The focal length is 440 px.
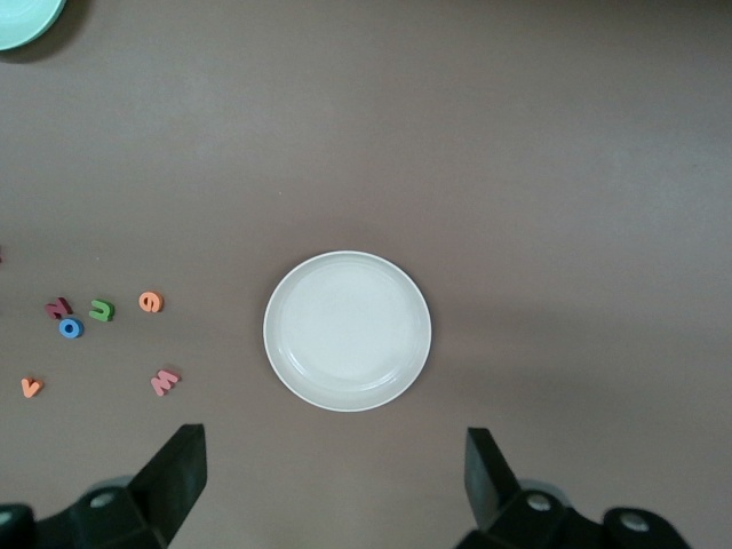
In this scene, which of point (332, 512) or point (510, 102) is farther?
point (332, 512)

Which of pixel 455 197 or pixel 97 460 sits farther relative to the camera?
pixel 97 460

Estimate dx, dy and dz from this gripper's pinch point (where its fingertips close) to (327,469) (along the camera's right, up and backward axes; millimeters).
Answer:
(-44, -196, -419)

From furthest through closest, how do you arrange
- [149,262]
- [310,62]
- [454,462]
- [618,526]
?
[454,462], [149,262], [310,62], [618,526]

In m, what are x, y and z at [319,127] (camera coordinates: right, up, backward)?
(-0.056, 0.170, -0.504)

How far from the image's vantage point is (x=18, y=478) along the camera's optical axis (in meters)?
0.60

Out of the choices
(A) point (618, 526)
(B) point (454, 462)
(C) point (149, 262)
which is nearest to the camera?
(A) point (618, 526)

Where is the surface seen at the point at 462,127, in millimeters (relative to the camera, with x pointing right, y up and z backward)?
(106, 169, -500)

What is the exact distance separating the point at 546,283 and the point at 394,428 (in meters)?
0.26

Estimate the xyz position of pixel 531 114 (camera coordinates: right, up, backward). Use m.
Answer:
(0.183, 0.182, -0.496)

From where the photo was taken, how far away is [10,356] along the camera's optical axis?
0.56 meters

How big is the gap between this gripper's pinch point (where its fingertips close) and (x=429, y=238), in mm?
383

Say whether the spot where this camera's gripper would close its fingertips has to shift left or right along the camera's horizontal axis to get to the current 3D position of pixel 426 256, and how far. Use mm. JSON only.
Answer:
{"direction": "right", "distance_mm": 79}

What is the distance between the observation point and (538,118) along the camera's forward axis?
49.6 cm

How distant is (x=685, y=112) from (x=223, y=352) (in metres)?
0.61

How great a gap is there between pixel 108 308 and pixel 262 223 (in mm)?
221

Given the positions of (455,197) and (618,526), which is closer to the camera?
(618,526)

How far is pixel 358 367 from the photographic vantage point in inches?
21.63

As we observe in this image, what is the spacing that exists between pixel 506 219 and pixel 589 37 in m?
0.21

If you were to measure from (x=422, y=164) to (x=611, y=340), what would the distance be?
12.43 inches

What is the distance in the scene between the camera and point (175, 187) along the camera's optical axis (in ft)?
1.71

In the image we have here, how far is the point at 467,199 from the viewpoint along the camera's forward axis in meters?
0.52

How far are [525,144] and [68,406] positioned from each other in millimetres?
662

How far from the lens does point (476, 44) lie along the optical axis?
48.4 centimetres

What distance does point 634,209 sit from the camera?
512 mm

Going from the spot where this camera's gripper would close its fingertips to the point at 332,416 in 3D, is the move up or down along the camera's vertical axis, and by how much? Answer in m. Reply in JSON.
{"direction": "down", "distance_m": 0.121}

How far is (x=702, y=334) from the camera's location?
53.6 cm
